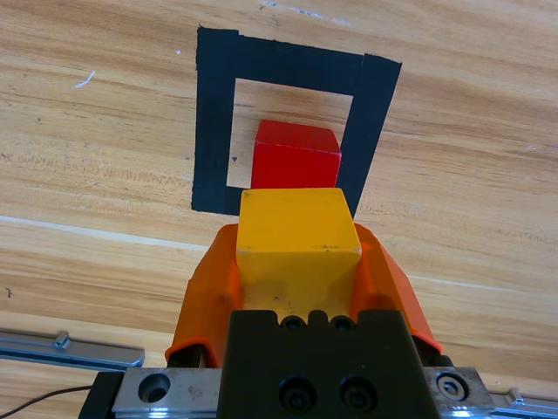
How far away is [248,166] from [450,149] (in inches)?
4.56

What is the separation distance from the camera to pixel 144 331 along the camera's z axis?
27.5 centimetres

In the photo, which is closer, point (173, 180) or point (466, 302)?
point (173, 180)

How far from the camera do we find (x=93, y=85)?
0.592 feet

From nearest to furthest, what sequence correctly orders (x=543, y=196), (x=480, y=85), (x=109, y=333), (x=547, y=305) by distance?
(x=480, y=85) < (x=543, y=196) < (x=547, y=305) < (x=109, y=333)

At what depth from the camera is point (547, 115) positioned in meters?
0.18

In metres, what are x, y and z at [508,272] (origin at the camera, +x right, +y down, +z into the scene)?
(0.160, 0.039, 0.235)

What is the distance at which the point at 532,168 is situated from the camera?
0.20 m

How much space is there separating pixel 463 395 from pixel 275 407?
0.04 metres

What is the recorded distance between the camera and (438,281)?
0.24 metres

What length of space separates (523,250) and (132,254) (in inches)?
10.44

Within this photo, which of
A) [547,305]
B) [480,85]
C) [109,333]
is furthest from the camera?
[109,333]

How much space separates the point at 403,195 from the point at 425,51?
8.0 cm

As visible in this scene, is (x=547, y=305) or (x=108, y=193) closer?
(x=108, y=193)

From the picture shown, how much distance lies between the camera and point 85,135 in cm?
19.4

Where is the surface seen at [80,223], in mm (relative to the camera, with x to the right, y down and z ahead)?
(-131, 5, 225)

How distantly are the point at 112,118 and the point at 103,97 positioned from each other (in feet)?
0.04

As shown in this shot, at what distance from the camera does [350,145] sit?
19.3 centimetres

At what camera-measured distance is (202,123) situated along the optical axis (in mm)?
189

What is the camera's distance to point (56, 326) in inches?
10.83

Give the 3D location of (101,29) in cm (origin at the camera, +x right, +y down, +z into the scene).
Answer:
(-8.8, -9.2, 16.7)

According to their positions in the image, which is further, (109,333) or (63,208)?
(109,333)
